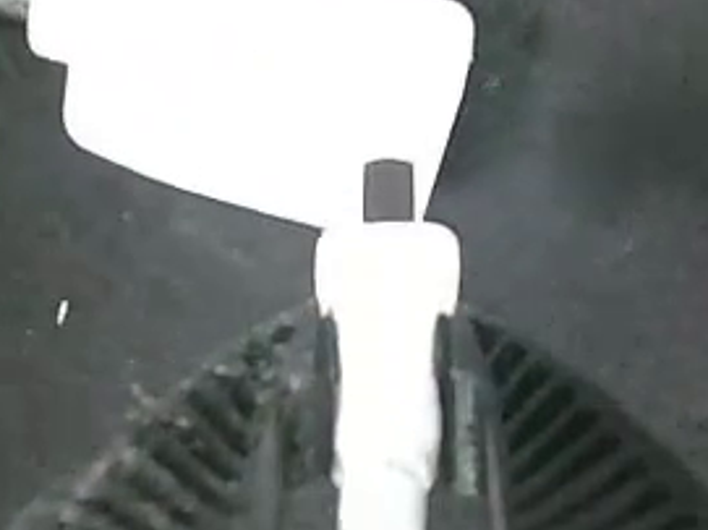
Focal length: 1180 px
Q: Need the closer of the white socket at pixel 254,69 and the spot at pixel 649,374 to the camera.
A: The white socket at pixel 254,69.
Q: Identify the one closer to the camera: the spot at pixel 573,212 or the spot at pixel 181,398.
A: The spot at pixel 181,398.
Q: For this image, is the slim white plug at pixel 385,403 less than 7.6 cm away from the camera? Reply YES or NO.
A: NO.
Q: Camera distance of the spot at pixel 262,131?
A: About 15.2 cm.
